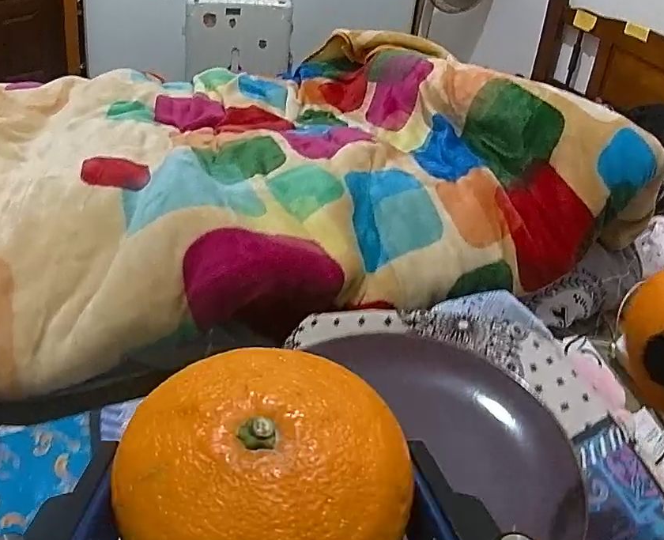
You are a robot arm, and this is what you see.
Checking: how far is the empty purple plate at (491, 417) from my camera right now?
26.9cm
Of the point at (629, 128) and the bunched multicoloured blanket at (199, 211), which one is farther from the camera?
the point at (629, 128)
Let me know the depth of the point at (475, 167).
64.3cm
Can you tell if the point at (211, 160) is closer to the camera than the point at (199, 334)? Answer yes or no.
no
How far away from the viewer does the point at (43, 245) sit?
40.3cm
